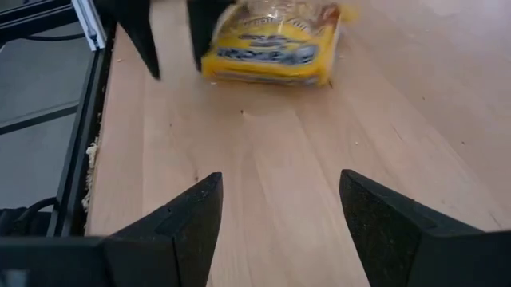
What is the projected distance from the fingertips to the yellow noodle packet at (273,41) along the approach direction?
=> Close to 18.3 cm.
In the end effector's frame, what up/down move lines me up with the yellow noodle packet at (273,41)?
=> It's 6.0 cm up in the gripper's frame.
